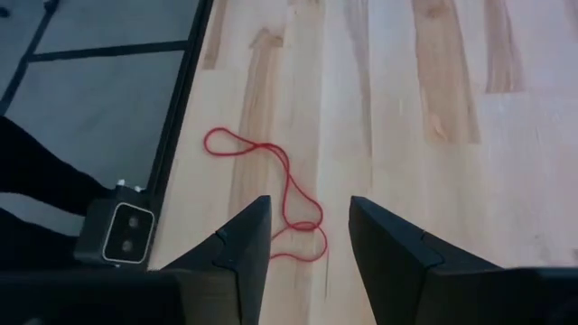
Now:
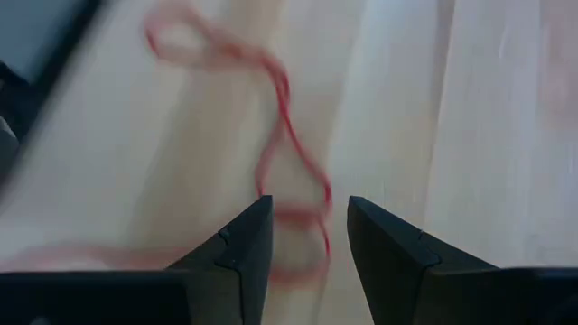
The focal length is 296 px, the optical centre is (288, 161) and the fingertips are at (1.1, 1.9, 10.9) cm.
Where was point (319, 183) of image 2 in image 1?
[316, 208]
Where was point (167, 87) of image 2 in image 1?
[223, 173]
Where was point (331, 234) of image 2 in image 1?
[327, 234]
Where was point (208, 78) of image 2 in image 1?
[243, 163]
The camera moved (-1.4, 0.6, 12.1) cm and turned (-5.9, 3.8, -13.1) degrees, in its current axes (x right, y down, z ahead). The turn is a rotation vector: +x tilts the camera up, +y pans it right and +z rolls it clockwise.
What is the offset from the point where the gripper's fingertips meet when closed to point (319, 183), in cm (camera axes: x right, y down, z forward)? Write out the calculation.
Same point in image 1: (316, 208)
Lens distortion: small
Without the rotation = (316, 208) rotated by (5.9, -3.8, 13.1) degrees = (288, 180)
Disparity in x = 288 - 319 = -31 px
Pixels from centre = 288 - 288 = 0 px
Depth = (focal length * move right - pixels from centre * move ahead) / disparity = (296 * (-1.4) - 0 * 12.1) / (-31) = (-414.4 - 0) / (-31) = -414.4 / (-31) = 13.4 cm
Right of the camera = (x - centre x) * depth / focal length = (319 - 288) * 13.4 / 296 = 1.4 cm
Down from the camera = (y - centre y) * depth / focal length = (183 - 161) * 13.4 / 296 = 1.0 cm
From the fingertips = (right, down, depth) - fingertips = (1.4, 1.0, 13.4) - (1.1, 1.9, 10.9) = (0.3, -0.9, 2.5) cm
Would closing now pinch that exact spot? no
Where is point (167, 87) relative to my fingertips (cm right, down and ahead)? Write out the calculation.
Same point in image 1: (223, 173)
Lens distortion: small
Without the rotation = (223, 173) rotated by (5.9, -3.8, 13.1) degrees = (204, 125)
Disparity in y = 125 - 87 = 38 px
Pixels from centre = 125 - 161 = -36 px
Depth = (focal length * move down - pixels from centre * move ahead) / disparity = (296 * 0.6 - (-36) * 12.1) / 38 = (177.6 - (-435.6)) / 38 = 613.2 / 38 = 16.1 cm
Right of the camera = (x - centre x) * depth / focal length = (167 - 288) * 16.1 / 296 = -6.6 cm
Down from the camera = (y - centre y) * depth / focal length = (87 - 161) * 16.1 / 296 = -4.0 cm
From the fingertips = (right, down, depth) - fingertips = (-6.6, -4.0, 16.1) - (1.1, 1.9, 10.9) = (-7.7, -5.9, 5.2) cm
Would closing now pinch that exact spot? no
